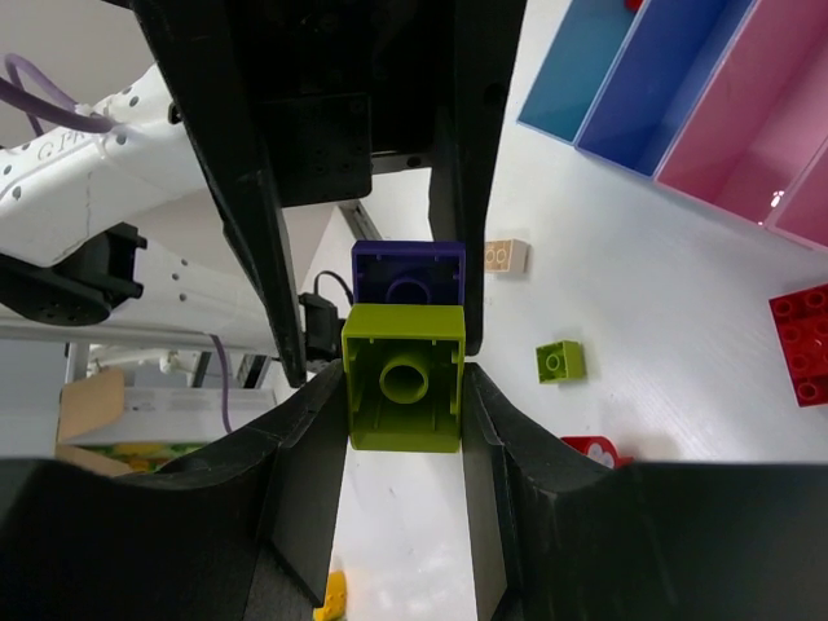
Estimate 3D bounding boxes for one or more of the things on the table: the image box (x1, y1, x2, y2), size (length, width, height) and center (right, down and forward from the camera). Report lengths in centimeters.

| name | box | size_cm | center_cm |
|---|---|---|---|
| small green toy block | [536, 340, 586, 383] | [3.3, 3.2, 2.1] | [12.4, 4.3, 42.3] |

